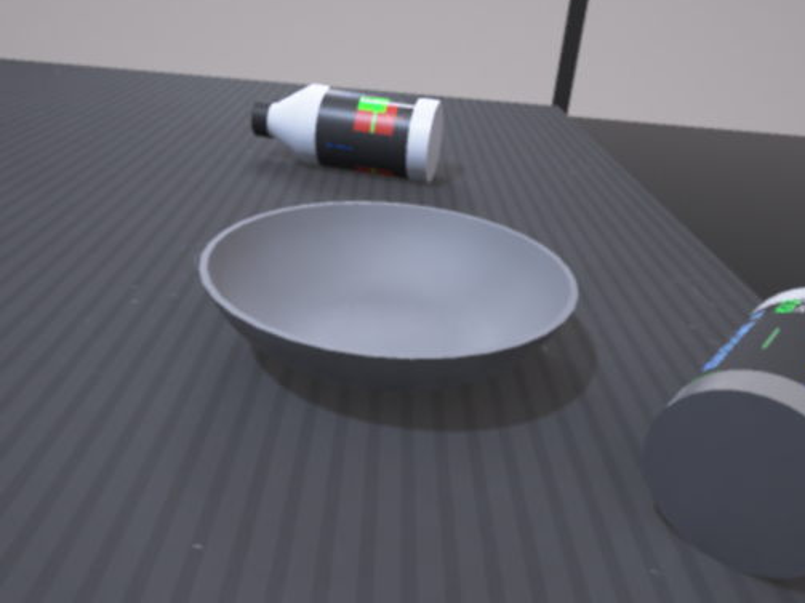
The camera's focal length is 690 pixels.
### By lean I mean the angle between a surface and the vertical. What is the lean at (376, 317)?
90 deg.

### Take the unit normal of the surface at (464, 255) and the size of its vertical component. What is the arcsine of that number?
40 deg.

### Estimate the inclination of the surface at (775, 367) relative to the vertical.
81 deg.

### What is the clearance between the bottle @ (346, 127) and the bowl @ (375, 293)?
6 inches.

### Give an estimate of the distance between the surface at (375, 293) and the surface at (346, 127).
8 inches.

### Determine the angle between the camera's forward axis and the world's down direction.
64 deg.

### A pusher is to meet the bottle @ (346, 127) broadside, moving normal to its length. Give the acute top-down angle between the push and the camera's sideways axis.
79 deg.

